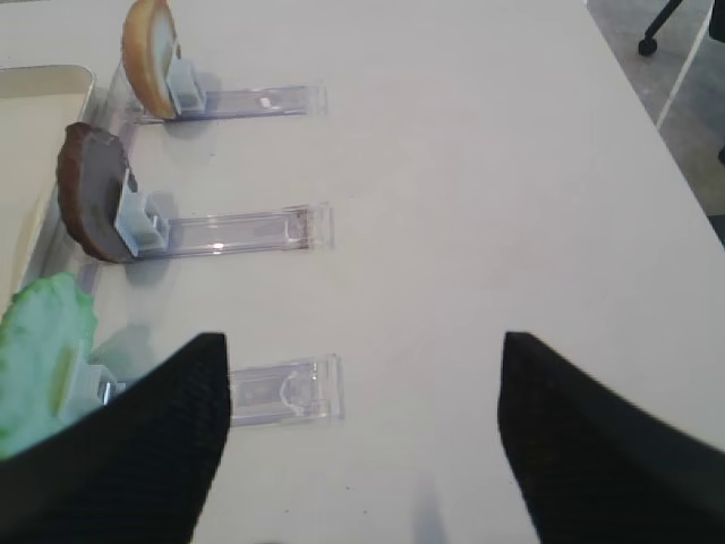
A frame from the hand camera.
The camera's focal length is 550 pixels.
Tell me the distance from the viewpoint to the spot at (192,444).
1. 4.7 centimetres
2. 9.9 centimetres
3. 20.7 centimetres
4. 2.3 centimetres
2. 9.9 centimetres
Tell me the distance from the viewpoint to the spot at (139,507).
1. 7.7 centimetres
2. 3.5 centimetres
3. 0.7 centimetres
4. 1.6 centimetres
1. 7.7 centimetres
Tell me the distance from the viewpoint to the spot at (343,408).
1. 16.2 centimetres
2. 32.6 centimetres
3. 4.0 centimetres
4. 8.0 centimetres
2. 32.6 centimetres
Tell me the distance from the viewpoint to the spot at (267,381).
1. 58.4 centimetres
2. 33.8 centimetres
2. 33.8 centimetres
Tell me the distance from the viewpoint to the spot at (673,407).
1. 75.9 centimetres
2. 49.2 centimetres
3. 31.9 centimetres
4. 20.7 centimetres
3. 31.9 centimetres
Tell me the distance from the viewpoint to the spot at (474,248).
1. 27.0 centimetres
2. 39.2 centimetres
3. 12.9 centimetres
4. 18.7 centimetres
2. 39.2 centimetres
